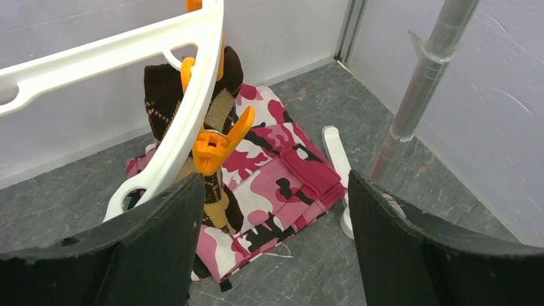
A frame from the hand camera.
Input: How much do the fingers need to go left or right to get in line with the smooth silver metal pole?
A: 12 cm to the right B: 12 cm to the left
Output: A: 12 cm to the right
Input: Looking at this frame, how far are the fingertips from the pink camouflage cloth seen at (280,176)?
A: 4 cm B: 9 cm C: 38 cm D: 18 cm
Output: C: 38 cm
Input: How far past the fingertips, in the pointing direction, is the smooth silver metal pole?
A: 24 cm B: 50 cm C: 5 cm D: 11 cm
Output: D: 11 cm
